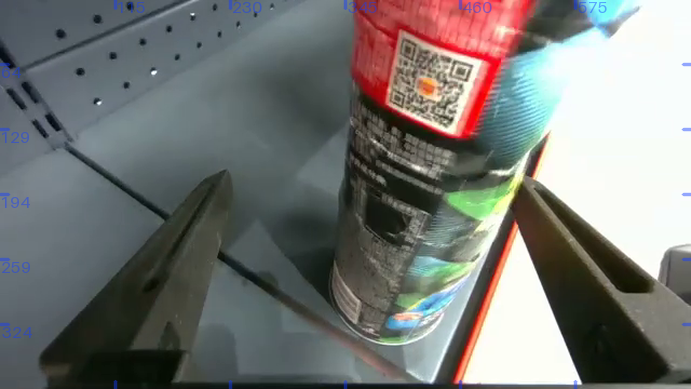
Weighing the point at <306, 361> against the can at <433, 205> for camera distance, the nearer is the can at <433, 205>.
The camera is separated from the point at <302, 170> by 259 mm.
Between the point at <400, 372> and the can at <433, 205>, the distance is 115 mm.
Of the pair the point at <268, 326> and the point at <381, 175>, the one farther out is the point at <268, 326>.
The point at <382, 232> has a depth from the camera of 121 mm.
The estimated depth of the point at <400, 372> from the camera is 182 mm.
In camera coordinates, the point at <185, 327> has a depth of 87 mm.
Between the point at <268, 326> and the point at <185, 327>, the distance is 110 mm.
